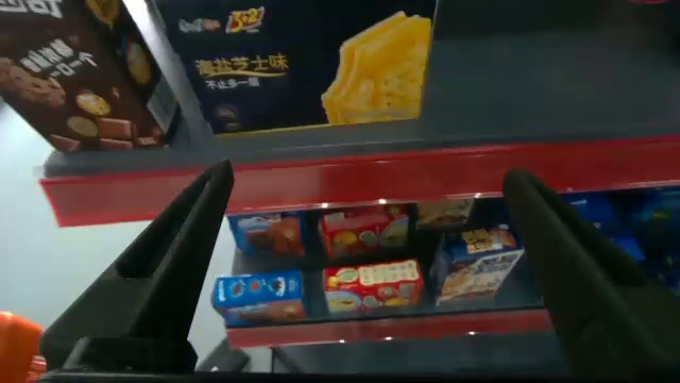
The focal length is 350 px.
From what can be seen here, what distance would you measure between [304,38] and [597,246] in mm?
133

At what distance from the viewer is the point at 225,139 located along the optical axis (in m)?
0.200

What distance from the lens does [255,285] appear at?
1.506ft

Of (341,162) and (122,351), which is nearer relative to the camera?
(122,351)

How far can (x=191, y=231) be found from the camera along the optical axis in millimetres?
94

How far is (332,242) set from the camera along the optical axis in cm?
49.7

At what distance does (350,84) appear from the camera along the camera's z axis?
0.175 meters

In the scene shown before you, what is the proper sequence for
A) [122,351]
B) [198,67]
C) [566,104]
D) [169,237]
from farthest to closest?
1. [566,104]
2. [198,67]
3. [169,237]
4. [122,351]

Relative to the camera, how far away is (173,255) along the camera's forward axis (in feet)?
0.278

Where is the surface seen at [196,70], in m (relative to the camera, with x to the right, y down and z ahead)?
(-0.068, -0.058, 0.161)

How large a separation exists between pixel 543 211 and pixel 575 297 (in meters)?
0.025

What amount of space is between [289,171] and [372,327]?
1.250ft

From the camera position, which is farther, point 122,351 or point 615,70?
point 615,70

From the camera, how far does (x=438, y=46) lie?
264 mm

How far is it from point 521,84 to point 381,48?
0.426 ft

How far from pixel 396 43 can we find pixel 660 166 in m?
0.184

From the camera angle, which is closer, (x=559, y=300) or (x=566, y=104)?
(x=559, y=300)

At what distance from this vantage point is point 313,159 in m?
0.193

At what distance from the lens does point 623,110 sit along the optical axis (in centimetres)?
22.3

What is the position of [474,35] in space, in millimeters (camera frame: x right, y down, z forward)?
(105, -126, 272)

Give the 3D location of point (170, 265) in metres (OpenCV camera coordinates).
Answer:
(-0.041, 0.017, 0.083)

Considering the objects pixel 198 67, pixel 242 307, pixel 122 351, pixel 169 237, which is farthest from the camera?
pixel 242 307
